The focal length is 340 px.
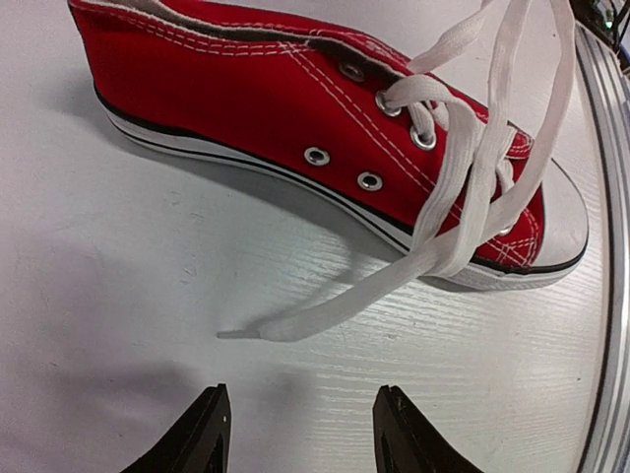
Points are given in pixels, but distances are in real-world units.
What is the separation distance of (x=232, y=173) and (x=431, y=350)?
121 millimetres

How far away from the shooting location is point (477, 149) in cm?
10.5

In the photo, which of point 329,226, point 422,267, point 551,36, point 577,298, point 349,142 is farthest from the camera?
point 551,36

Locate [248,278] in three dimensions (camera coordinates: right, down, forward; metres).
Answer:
(-0.024, 0.019, 0.134)

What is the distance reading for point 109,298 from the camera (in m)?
0.121

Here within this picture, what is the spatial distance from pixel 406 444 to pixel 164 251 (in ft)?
0.367

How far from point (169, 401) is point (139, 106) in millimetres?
115

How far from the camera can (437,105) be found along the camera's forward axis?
106 millimetres

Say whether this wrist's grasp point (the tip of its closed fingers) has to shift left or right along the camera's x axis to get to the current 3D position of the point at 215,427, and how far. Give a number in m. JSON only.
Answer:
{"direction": "left", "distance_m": 0.025}

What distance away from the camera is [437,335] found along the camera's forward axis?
146mm

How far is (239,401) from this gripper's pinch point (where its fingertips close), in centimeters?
4.5

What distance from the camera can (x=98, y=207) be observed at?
0.416 ft

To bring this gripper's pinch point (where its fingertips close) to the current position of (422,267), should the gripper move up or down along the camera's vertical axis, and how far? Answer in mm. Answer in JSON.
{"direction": "up", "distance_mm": 38}

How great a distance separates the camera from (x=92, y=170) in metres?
0.129

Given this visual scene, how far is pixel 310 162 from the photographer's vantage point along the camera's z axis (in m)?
0.108

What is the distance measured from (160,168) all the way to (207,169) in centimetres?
2.1

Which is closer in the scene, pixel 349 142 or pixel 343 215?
pixel 349 142

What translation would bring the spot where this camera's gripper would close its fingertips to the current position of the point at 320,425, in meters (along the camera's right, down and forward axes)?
(0.005, 0.031, 0.034)

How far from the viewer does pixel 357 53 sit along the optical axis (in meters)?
0.091

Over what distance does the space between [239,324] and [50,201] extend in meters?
0.104

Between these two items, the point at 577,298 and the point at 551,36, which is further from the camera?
the point at 551,36

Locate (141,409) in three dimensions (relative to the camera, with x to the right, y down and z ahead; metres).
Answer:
(-0.069, 0.074, 0.114)

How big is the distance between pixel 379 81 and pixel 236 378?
0.398ft

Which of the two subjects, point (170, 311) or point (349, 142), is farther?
point (170, 311)

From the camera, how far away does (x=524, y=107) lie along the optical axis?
0.193 metres

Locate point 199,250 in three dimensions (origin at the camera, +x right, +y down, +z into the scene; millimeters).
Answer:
(-44, 8, 133)

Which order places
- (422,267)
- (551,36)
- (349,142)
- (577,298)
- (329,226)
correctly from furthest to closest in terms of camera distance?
1. (551,36)
2. (577,298)
3. (329,226)
4. (422,267)
5. (349,142)
